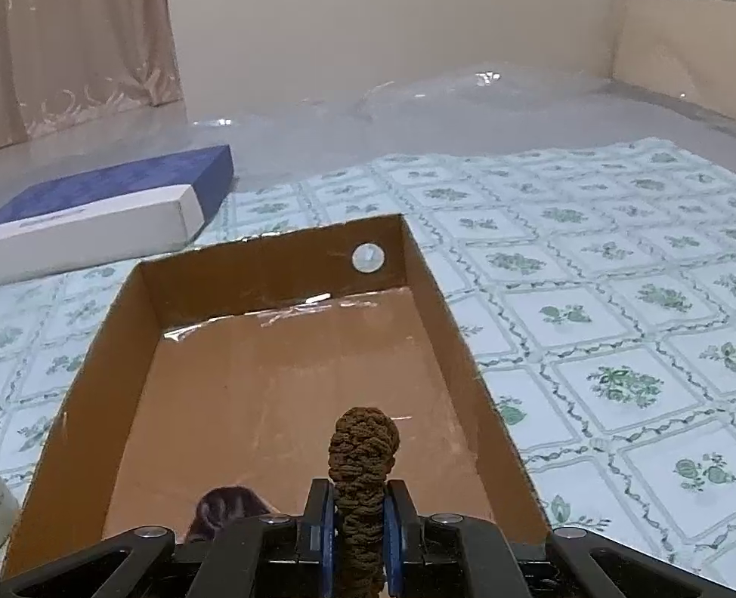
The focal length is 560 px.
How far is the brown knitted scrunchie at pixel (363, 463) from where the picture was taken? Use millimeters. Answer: Around 124 mm
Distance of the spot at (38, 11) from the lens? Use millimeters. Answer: Around 1647 mm
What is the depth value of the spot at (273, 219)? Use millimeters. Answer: Around 621 mm
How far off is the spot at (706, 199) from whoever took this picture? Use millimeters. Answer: Around 616 mm
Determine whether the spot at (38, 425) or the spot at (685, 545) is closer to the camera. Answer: The spot at (685, 545)
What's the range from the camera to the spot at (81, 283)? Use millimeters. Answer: Around 546 mm
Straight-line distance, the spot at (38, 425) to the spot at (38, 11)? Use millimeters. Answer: Around 2007 mm
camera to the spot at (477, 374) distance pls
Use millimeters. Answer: Around 249 mm
